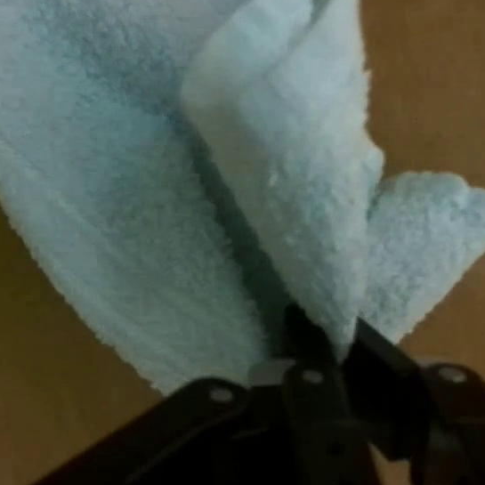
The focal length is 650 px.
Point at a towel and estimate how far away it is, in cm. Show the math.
Location: (145, 54)
Edge pixels: (15, 228), (361, 41)
Size in the image = sqrt((361 - 15)**2 + (228 - 41)**2) = 393 px
True size ~ 9.9 cm
Depth = focal length * true size / size in the image = 650 * 9.9 / 393 = 16.4 cm
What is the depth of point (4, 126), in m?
0.169
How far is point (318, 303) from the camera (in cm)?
14.9
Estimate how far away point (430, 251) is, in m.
0.171
